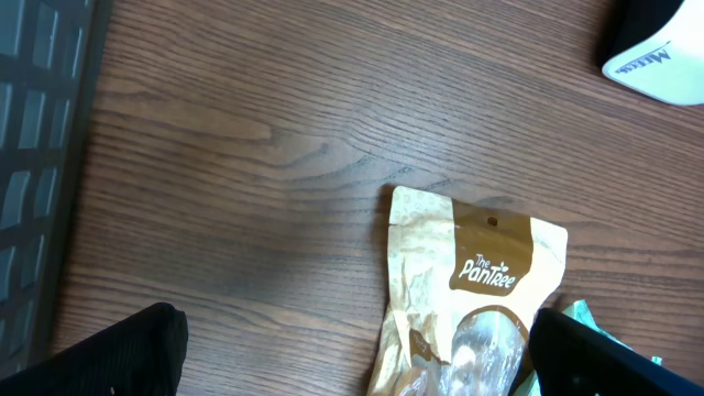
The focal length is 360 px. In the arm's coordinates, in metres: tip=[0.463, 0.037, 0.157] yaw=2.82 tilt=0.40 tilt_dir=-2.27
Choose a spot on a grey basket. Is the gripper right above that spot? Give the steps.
Grey basket: at (52, 29)
Going straight down, the gripper lands at: (317, 226)
Error right in the picture ≈ -0.122 m
Error up in the picture ≈ 0.102 m
Picture right, in the arm's axes = (cos(yaw), sin(yaw)) = (cos(2.82), sin(2.82)) = (-0.949, 0.316)
Picture up, in the arm's axes = (-sin(yaw), cos(yaw)) = (-0.316, -0.949)
Move = error right × picture right + error up × picture up = -0.122 × (-0.949, 0.316) + 0.102 × (-0.316, -0.949) = (0.084, -0.135) m
New position = tip + move = (0.463, 0.037) + (0.084, -0.135) = (0.547, -0.098) m
Length of the move = √(0.084² + (-0.135)²) = 0.159 m
Lined up (within 0.02 m)? 0.159 ≥ 0.02, so no
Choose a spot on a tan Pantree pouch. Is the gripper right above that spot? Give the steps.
Tan Pantree pouch: at (477, 256)
Going straight down, the gripper lands at: (317, 226)
Error right in the picture ≈ 0.103 m
Error up in the picture ≈ -0.016 m
Picture right, in the arm's axes = (cos(yaw), sin(yaw)) = (cos(2.82), sin(2.82)) = (-0.949, 0.316)
Picture up, in the arm's axes = (-sin(yaw), cos(yaw)) = (-0.316, -0.949)
Move = error right × picture right + error up × picture up = 0.103 × (-0.949, 0.316) + (-0.016) × (-0.316, -0.949) = (-0.093, 0.048) m
New position = tip + move = (0.463, 0.037) + (-0.093, 0.048) = (0.370, 0.085) m
Length of the move = √((-0.093)² + 0.048²) = 0.105 m
Lined up (within 0.02 m)? 0.105 ≥ 0.02, so no
